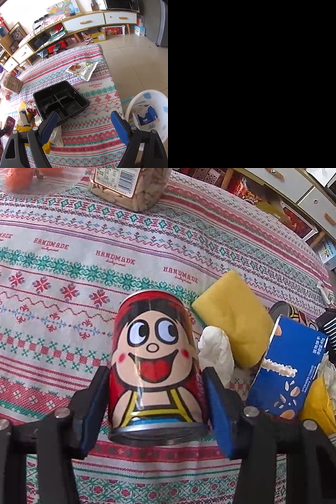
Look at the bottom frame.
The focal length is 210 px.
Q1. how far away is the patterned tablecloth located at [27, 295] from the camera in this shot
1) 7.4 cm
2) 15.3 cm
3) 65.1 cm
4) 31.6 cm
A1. 2) 15.3 cm

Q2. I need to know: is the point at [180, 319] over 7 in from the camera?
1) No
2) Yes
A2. 1) No

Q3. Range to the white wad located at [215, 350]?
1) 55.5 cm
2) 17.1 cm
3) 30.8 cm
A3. 2) 17.1 cm

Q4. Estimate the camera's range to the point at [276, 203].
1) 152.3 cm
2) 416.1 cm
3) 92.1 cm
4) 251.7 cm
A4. 3) 92.1 cm

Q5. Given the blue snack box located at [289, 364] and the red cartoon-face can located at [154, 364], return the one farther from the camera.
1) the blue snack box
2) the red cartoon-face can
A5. 1) the blue snack box

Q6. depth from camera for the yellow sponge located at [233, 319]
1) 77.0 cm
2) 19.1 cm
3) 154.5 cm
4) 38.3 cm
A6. 2) 19.1 cm

